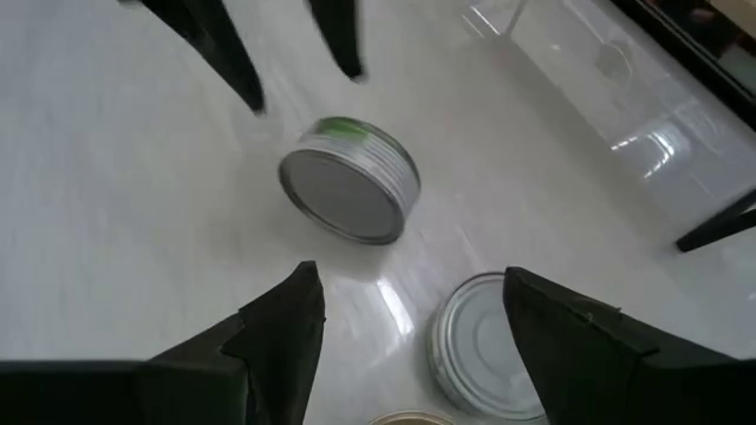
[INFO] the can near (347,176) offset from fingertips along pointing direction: 4.3 inches.
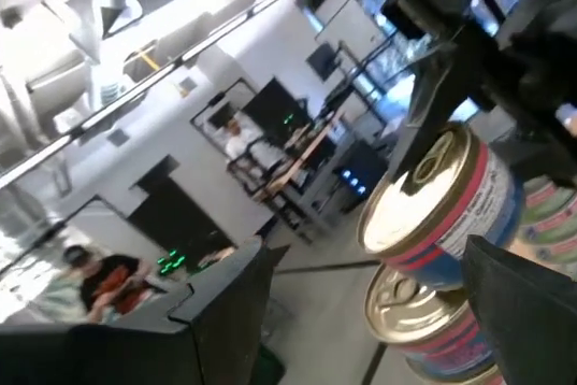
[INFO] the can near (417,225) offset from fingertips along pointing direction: 1.6 inches.
